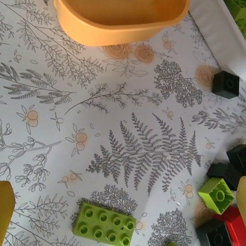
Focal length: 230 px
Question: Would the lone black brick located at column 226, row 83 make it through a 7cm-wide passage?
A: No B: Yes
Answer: B

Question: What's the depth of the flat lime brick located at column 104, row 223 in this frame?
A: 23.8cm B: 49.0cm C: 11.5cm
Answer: A

